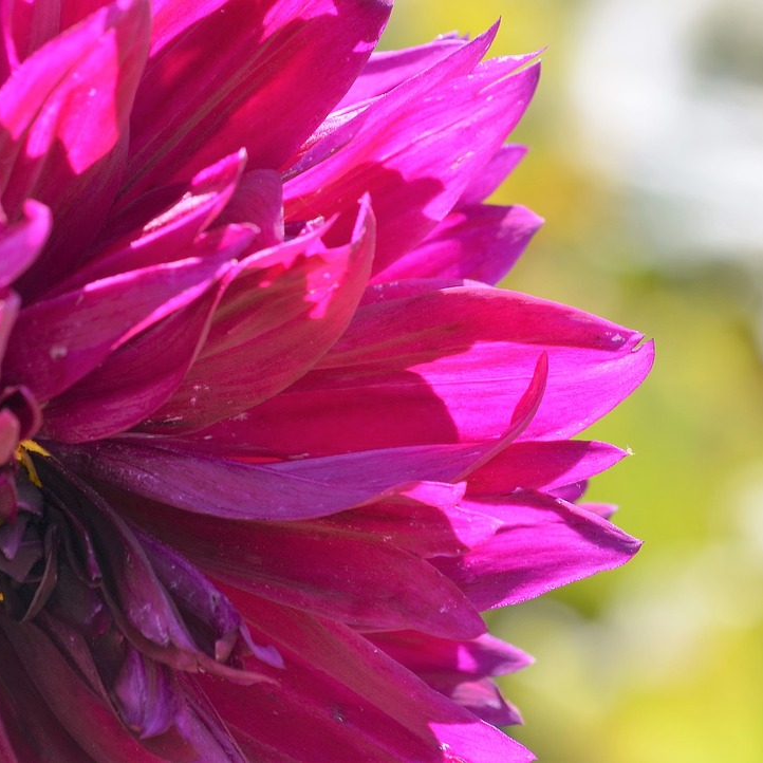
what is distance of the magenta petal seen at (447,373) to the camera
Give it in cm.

21.4cm

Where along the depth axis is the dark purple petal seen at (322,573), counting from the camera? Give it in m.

0.204m

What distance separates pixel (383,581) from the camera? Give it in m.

0.204m

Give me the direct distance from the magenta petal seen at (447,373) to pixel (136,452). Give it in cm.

3.6cm

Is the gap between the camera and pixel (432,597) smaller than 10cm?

no

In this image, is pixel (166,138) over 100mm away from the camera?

yes

